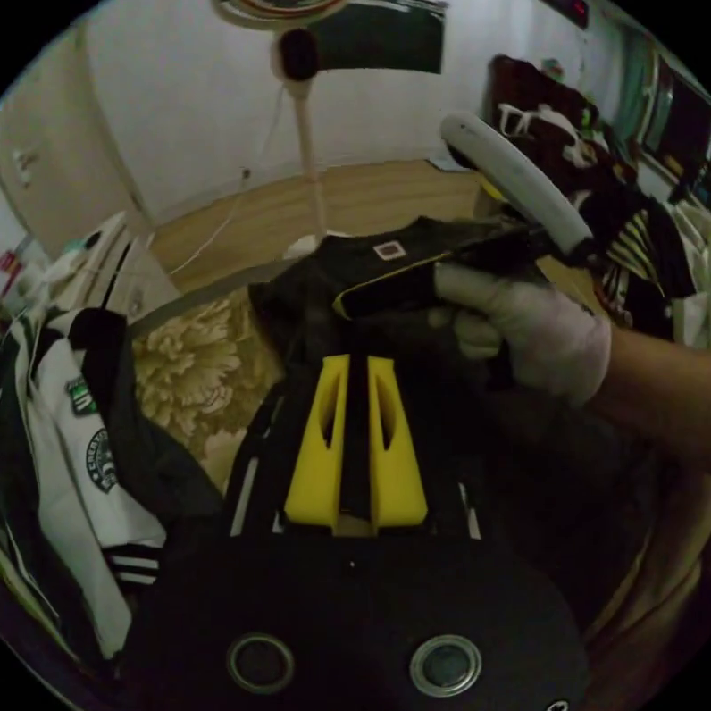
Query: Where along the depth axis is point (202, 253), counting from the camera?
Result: 50.2 inches, roughly.
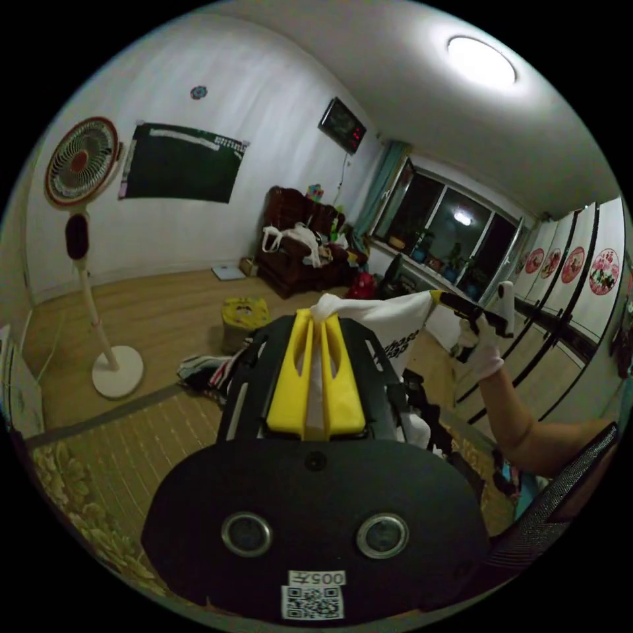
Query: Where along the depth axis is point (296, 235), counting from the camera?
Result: 78.2 inches, roughly.
